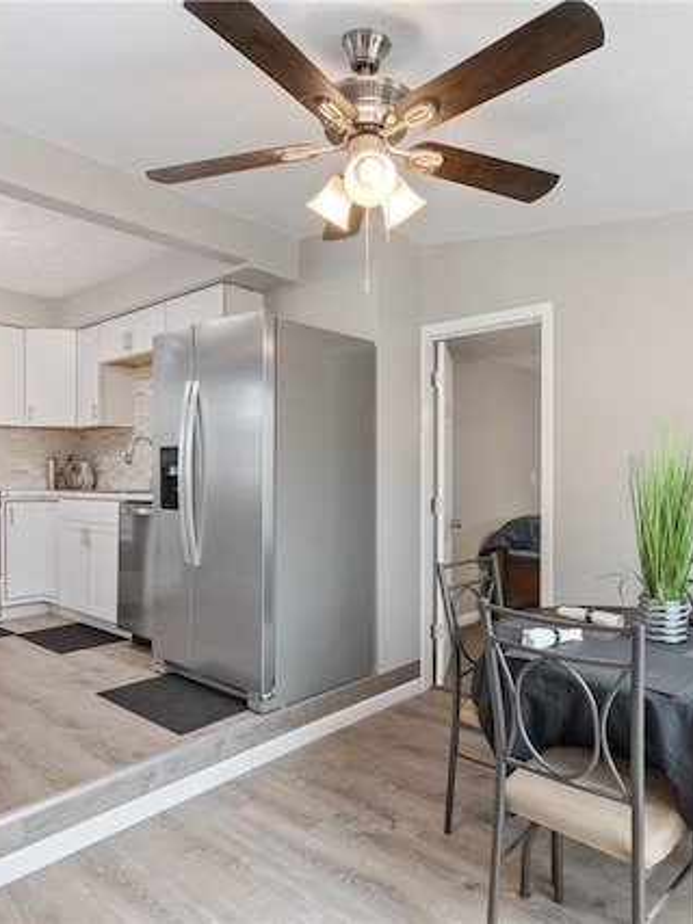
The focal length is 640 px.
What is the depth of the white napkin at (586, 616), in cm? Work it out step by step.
Opposite edges: (556, 610), (624, 622)
Real size: about 23.0 cm
Apparent size = sqrt((624 - 556)^2 + (622 - 610)^2) = 69 px
Depth = focal length * real size / apparent size = 640 * 23.0 / 69 = 213.3 cm
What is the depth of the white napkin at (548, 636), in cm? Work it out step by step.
Opposite edges: (521, 638), (583, 638)
Real size: about 17.6 cm
Apparent size = 583 - 521 = 62 px
Depth = focal length * real size / apparent size = 640 * 17.6 / 62 = 181.7 cm
